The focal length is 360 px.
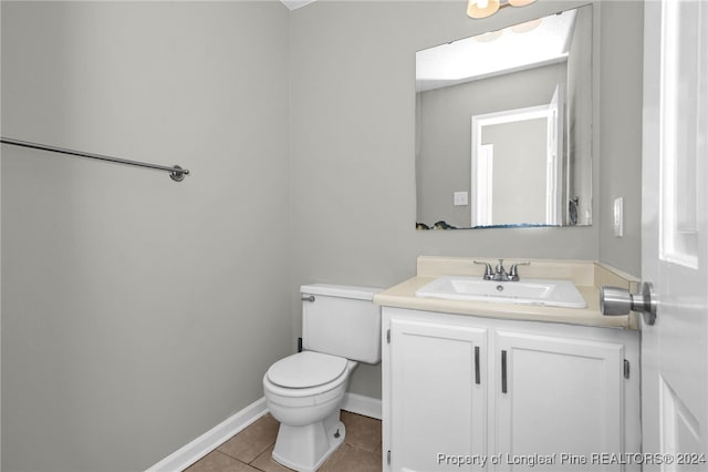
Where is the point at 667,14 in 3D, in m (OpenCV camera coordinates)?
(0.43, -0.30, 0.50)

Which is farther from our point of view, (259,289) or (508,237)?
(259,289)

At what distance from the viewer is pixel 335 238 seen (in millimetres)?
2139

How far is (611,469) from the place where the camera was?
1.07 meters

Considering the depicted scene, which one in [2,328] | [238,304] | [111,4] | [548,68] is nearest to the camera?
[2,328]

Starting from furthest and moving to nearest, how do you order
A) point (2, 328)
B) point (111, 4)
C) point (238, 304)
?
point (238, 304) → point (111, 4) → point (2, 328)

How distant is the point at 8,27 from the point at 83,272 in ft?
2.60

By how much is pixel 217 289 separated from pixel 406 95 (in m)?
1.39

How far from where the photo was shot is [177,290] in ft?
5.30

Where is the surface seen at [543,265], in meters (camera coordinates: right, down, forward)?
(0.85, 0.13, 1.62)

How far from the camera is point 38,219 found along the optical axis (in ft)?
3.85

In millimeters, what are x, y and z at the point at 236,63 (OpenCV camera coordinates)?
(-615, -899, 1896)

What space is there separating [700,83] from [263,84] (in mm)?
2030

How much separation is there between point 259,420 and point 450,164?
5.65ft

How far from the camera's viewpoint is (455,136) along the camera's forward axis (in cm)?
183

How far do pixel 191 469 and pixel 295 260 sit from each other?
1157 mm

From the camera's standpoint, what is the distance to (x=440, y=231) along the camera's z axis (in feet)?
6.12

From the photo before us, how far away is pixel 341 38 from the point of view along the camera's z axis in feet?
6.89

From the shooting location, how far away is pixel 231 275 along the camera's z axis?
1.88 m

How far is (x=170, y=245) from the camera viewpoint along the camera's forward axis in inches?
62.4

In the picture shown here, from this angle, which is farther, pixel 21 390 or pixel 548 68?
pixel 548 68

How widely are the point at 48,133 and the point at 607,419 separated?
1972 millimetres

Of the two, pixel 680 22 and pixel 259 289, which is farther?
pixel 259 289
